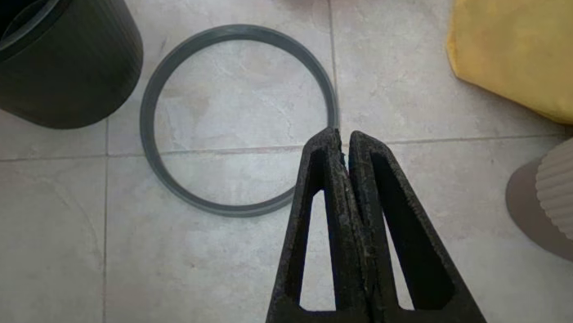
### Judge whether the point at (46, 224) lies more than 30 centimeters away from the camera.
Yes

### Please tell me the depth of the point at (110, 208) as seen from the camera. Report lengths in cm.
Its depth is about 65.8 centimeters.

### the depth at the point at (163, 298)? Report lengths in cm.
About 63.6 centimeters.

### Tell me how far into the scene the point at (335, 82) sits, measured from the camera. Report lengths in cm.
It's roughly 68.3 centimeters from the lens.

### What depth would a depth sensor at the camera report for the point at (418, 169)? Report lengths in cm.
The depth is 66.0 centimeters.

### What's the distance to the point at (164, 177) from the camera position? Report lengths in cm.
65.7 centimeters, roughly.

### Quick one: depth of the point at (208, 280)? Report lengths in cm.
Close to 64.0 centimeters.

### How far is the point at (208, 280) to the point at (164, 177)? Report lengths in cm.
I get 13.9 centimeters.

